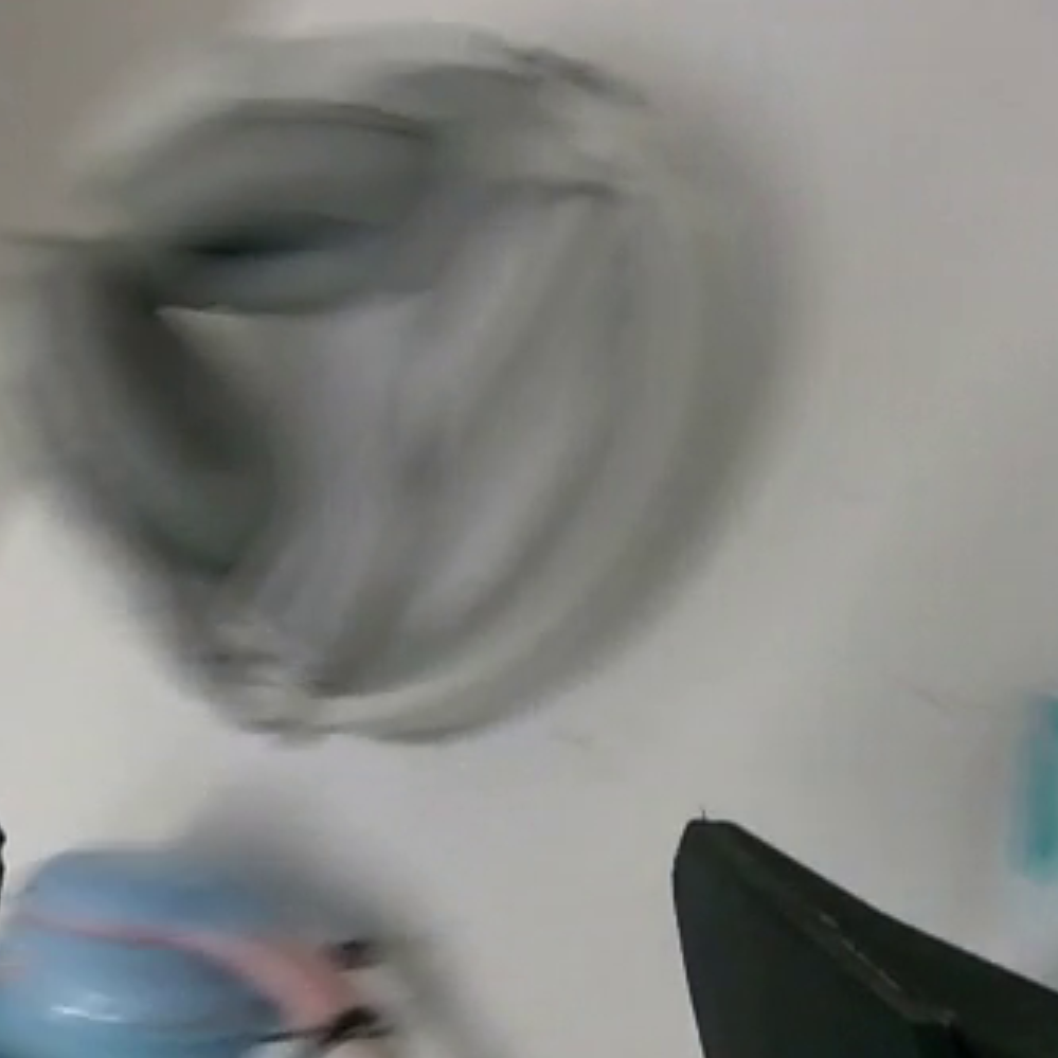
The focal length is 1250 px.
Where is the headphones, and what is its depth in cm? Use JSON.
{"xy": [455, 204], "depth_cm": 35.3}
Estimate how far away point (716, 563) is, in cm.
32.0
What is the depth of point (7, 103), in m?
0.43
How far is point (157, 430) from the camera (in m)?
0.35
